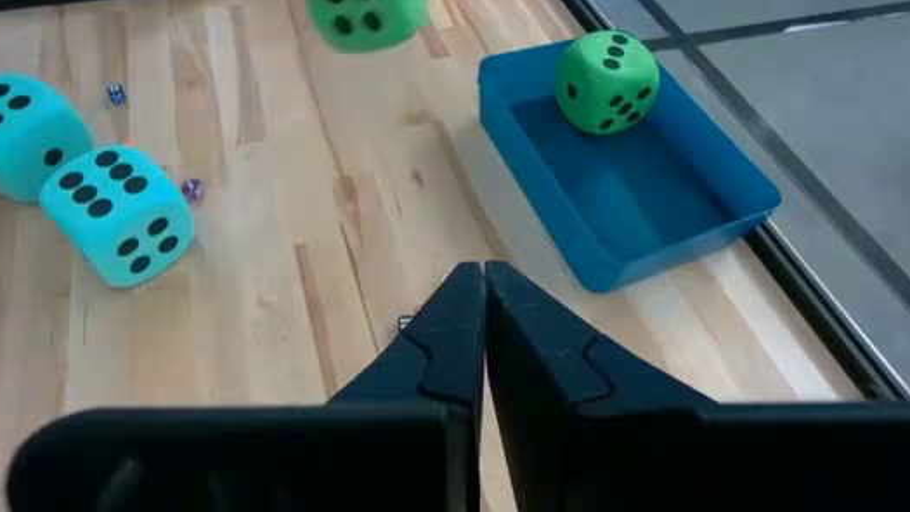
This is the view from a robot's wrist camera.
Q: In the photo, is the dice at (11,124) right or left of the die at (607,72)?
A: left
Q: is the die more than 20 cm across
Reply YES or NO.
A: NO
